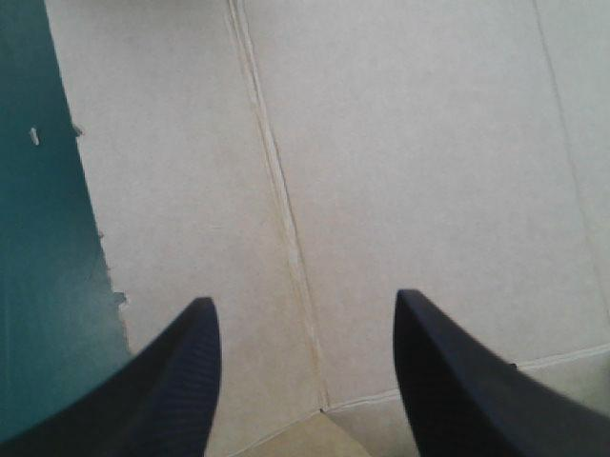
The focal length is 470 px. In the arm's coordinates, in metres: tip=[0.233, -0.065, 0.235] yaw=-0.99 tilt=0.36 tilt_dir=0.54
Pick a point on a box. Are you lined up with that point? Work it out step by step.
Box: at (419, 161)
Going straight down, the gripper lands at: (300, 257)
Error right in the image ≈ 0.074 m
Error up in the image ≈ 0.056 m
Image right, in the arm's axes = (cos(yaw), sin(yaw)) = (cos(-0.99), sin(-0.99)) = (0.549, -0.836)
Image up, in the arm's axes = (-sin(yaw), cos(yaw)) = (0.836, 0.549)
Move = error right * image right + error up * image up = 0.074 * (0.549, -0.836) + 0.056 * (0.836, 0.549) = (0.087, -0.031) m
Goal = tip + move = (0.233, -0.065) + (0.087, -0.031) = (0.320, -0.096) m
Distance to move = sqrt(0.087^2 + (-0.031)^2) = 0.092 m
Lined up (within 0.02 m)? 0.092 >= 0.02, so no
